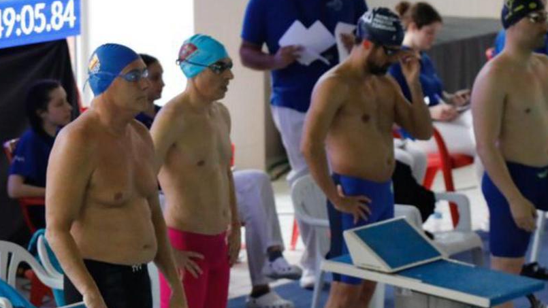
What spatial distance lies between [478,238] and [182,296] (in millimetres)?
5081

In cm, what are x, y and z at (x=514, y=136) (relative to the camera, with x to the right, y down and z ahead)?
(106, -8, 990)

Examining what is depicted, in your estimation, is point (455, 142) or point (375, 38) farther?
point (455, 142)

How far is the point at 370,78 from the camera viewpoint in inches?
363

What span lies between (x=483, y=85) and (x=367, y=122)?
85 cm

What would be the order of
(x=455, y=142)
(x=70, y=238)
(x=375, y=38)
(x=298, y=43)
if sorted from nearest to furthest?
(x=70, y=238) → (x=375, y=38) → (x=298, y=43) → (x=455, y=142)

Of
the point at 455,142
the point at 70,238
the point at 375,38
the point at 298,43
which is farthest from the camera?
the point at 455,142

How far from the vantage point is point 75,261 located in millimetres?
6376

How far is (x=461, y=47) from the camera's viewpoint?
23.1 m

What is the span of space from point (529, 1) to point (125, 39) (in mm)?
7772

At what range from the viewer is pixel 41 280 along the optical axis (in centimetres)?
993

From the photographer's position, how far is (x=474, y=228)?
1575cm

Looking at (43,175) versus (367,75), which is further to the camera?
(43,175)

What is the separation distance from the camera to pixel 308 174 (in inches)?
475

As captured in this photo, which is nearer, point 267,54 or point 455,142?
point 267,54

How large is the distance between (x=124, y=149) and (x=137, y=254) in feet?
1.13

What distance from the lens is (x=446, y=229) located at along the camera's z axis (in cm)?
1564

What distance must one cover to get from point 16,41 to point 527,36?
164 inches

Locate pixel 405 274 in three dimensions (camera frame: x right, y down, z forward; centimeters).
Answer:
(46, 42, 780)

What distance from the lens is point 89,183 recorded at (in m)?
6.63

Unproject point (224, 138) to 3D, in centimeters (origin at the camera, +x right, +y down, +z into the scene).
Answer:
(-19, -6, 852)

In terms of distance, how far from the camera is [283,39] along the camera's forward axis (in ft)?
39.8

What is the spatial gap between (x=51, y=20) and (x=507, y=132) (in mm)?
4216
